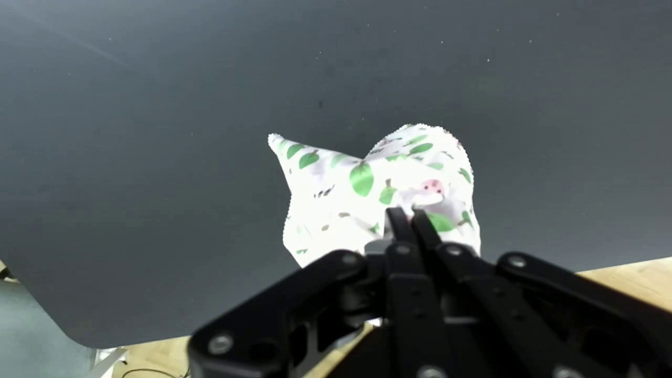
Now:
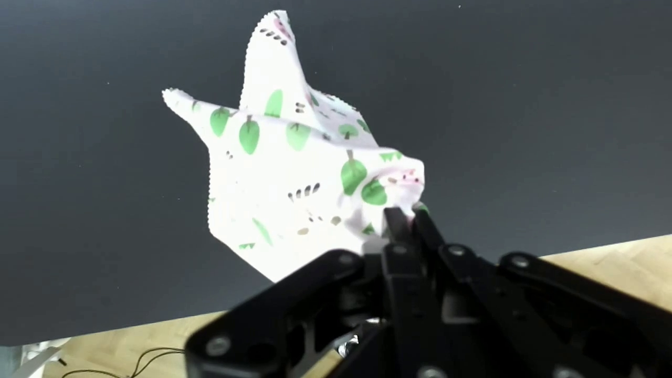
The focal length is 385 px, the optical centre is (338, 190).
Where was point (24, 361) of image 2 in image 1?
[97, 361]
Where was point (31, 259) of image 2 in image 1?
[124, 277]
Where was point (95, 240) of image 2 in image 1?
[176, 261]
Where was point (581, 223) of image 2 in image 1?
[612, 242]
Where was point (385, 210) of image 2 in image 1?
moved
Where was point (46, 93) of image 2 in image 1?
[143, 144]
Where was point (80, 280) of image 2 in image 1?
[162, 294]
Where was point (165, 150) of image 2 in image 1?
[235, 186]
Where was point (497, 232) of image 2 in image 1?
[530, 251]
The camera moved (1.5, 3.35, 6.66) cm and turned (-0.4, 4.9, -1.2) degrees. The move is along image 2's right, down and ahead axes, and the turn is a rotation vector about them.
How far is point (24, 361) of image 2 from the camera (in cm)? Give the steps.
Match in image 1: (97, 361)
Lens distortion: small
Without the rotation = (97, 361) rotated by (0.4, -4.9, 1.2) degrees = (46, 362)
Shift in x = 46 - 24 = 22 px
Pixels from centre = 46 - 338 = -292 px
Depth = (focal length * move right - pixels from centre * move ahead) / shift = (385 * 1.5 - (-292) * 6.66) / 22 = (577.5 - (-1944.72)) / 22 = 2522.22 / 22 = 114.6 cm
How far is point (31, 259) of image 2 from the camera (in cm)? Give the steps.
Match in image 1: (124, 277)
Lens distortion: small
Without the rotation = (124, 277) rotated by (0.4, -4.9, 1.2) degrees = (77, 274)
Shift in x = 77 - 31 = 46 px
Pixels from centre = 77 - 338 = -261 px
Depth = (focal length * move right - pixels from centre * move ahead) / shift = (385 * 1.5 - (-261) * 6.66) / 46 = (577.5 - (-1738.26)) / 46 = 2315.76 / 46 = 50.3 cm
